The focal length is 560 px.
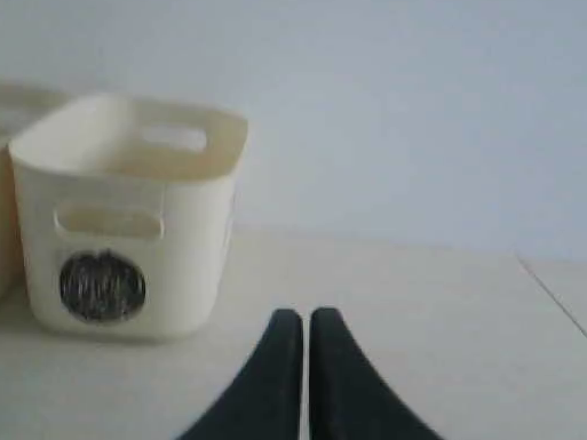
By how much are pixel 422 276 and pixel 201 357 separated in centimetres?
28.7

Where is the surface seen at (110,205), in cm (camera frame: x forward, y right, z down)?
(42.5, -13.5, -1.1)

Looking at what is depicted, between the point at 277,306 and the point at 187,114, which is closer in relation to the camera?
the point at 277,306

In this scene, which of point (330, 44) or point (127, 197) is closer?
point (127, 197)

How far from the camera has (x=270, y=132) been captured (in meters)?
0.654

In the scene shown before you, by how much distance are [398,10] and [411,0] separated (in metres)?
0.016

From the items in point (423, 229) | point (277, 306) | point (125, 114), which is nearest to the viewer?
point (277, 306)

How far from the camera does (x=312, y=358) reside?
9.8 centimetres

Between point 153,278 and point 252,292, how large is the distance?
0.145 meters

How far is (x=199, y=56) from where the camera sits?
616 mm

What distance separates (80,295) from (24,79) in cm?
29.6

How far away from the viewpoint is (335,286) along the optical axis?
611 millimetres

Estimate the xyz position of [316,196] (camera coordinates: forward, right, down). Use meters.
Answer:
(0.689, 0.028, -0.030)

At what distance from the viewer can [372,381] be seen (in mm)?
88

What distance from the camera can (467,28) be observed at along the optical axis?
23.61 inches

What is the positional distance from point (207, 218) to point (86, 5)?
0.989ft

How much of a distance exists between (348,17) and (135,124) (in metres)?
0.263

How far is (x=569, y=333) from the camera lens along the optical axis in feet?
1.880

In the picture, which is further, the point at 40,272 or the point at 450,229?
the point at 450,229

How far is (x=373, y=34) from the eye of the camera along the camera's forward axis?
60.4 cm

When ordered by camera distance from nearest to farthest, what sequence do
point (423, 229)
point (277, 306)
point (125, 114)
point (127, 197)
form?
point (127, 197)
point (277, 306)
point (125, 114)
point (423, 229)

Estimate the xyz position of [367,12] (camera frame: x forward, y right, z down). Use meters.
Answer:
(0.593, 0.079, -0.223)

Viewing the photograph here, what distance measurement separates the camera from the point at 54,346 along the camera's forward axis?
18.79 inches
